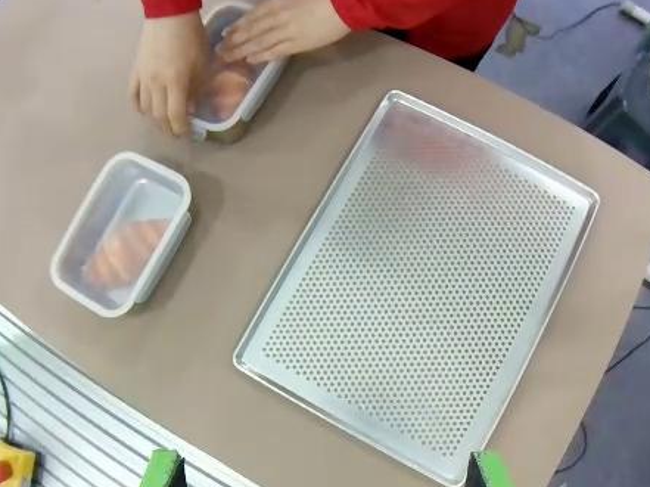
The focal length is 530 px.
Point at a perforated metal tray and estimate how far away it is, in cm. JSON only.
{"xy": [401, 319], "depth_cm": 62.2}
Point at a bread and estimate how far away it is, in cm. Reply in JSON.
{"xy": [118, 260], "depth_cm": 61.9}
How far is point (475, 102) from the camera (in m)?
0.654
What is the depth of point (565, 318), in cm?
60.6
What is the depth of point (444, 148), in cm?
64.7
